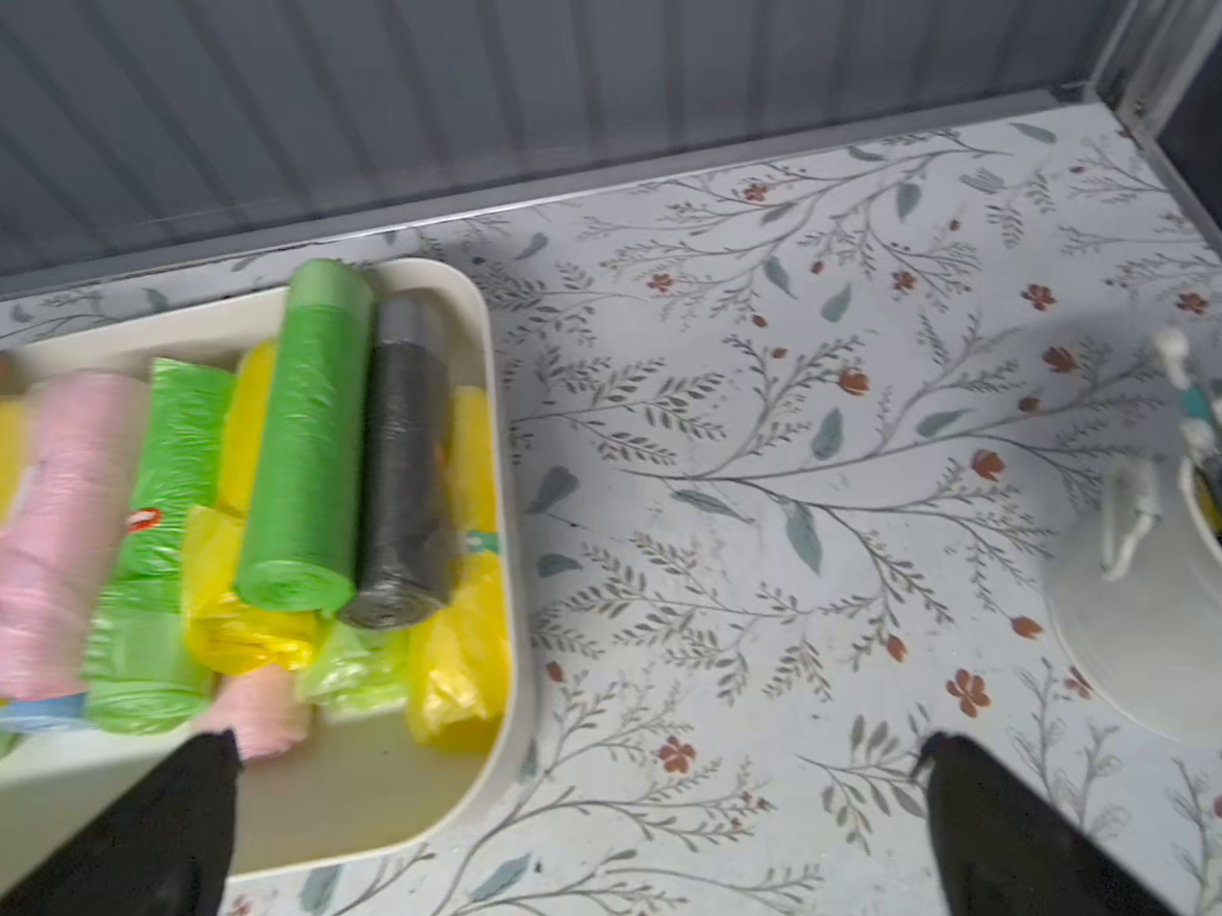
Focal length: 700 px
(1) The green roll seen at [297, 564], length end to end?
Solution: 15.1 centimeters
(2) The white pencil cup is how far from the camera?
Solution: 24.1 centimeters
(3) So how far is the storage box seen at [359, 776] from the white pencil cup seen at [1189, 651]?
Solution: 32.0 centimeters
